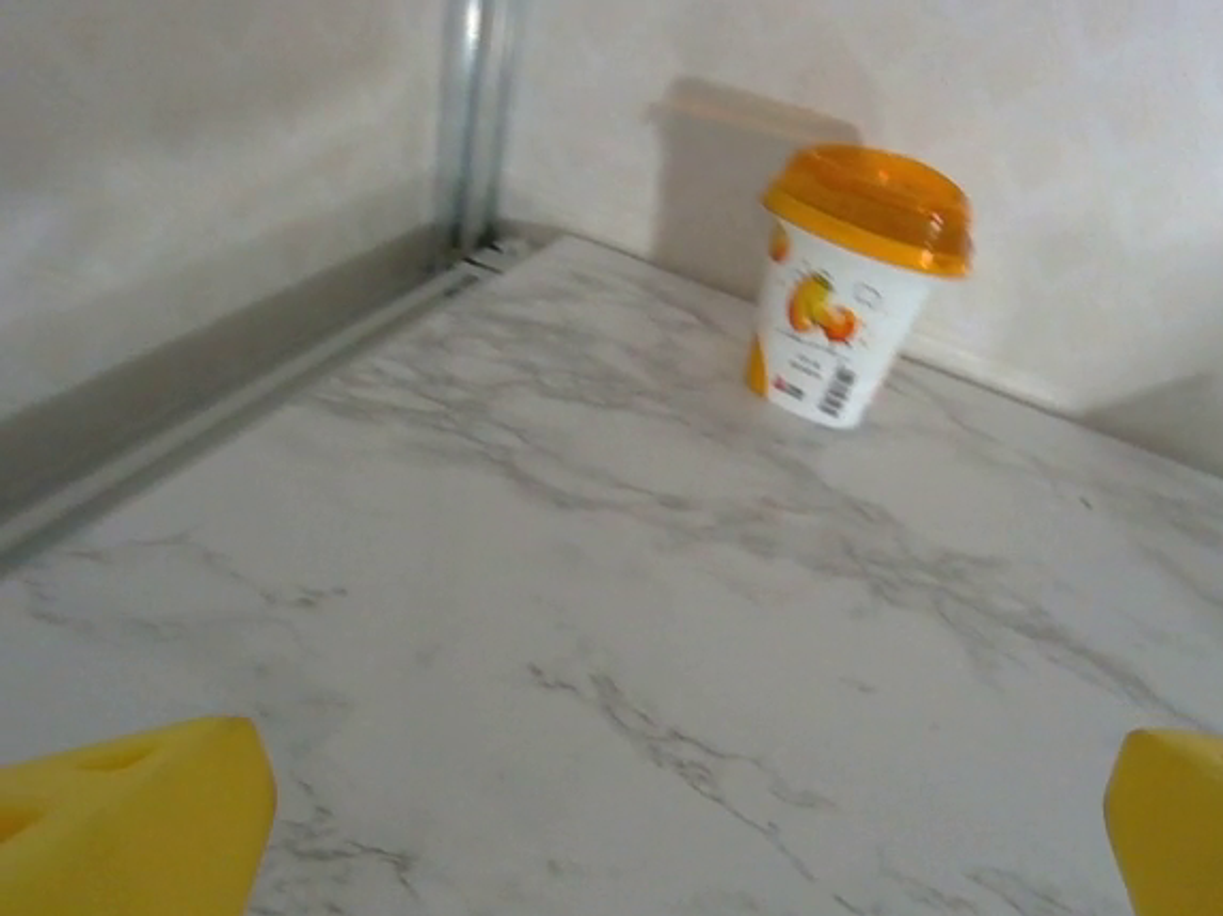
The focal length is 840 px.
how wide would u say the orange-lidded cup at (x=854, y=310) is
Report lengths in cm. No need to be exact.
about 8cm
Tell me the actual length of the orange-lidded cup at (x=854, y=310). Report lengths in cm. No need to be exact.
about 13cm
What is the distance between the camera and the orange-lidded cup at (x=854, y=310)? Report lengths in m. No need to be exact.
about 0.37m
